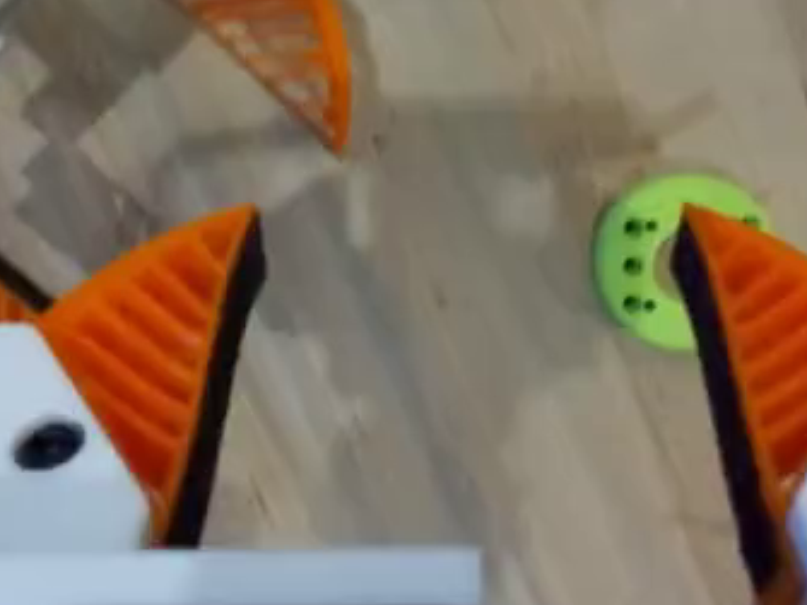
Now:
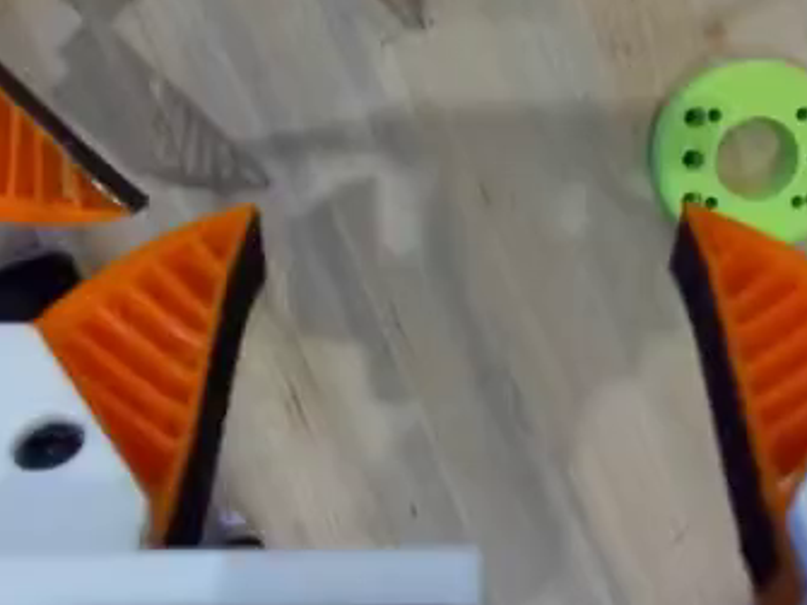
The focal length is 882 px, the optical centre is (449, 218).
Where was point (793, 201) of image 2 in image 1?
hidden
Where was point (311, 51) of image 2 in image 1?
[271, 167]
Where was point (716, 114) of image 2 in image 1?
[653, 224]
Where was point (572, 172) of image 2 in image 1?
[519, 276]
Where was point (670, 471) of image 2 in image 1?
[615, 552]
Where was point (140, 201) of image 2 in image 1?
hidden
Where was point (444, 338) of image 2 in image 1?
[401, 434]
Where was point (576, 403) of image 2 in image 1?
[527, 491]
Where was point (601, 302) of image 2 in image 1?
[548, 396]
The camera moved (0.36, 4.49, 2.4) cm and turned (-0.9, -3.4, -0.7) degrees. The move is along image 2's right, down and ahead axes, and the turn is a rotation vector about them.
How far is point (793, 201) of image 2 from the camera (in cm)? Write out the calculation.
In image 1: hidden, so can't triangulate
Depth by eye ≈ 40.8 cm
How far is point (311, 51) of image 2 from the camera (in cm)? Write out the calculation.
In image 1: (271, 167)
Lens distortion: small
With the camera's turn undone = (271, 167) rotated by (0.9, 3.4, 0.7) degrees = (325, 152)
Disparity in y = 152 - 51 = 101 px
Pixels from centre = 152 - 218 = -66 px
Depth = (focal length × move down - pixels from centre × move ahead) / disparity = (882 × 4.49 - (-66) × 2.4) / 101 = (3960.18 - (-158.4)) / 101 = 4118.58 / 101 = 40.8 cm
